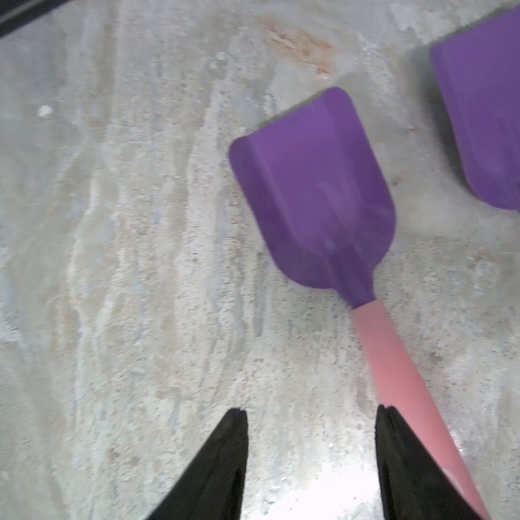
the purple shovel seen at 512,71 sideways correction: Right 10.1 cm.
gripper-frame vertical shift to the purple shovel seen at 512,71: Up 10.1 cm.
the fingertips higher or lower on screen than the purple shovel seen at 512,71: Lower.
